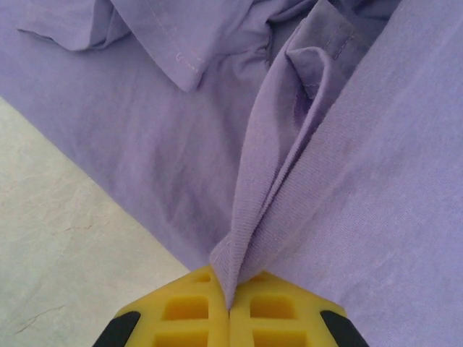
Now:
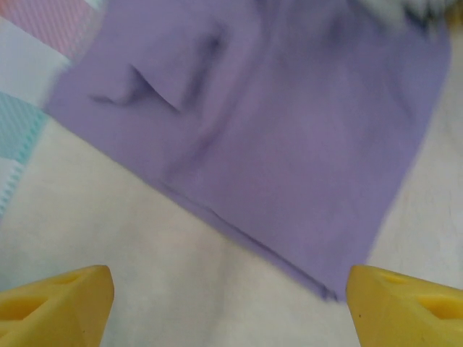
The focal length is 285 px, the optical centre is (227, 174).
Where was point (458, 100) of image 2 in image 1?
out of view
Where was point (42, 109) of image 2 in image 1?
out of view
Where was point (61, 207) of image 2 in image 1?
out of view
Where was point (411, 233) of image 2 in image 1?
out of view
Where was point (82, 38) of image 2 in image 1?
out of view
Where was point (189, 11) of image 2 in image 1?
out of view
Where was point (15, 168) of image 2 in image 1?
out of view
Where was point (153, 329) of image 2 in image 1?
out of view
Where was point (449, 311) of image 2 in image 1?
on the gripper
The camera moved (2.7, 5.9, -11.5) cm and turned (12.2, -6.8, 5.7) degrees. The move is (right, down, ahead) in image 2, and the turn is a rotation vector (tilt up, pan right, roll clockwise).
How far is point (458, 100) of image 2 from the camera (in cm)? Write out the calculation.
Same point in image 1: out of view, so can't triangulate
Depth by eye: about 21.2 cm
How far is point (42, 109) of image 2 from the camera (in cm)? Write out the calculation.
Same point in image 1: out of view, so can't triangulate
Depth by eye: about 41.7 cm
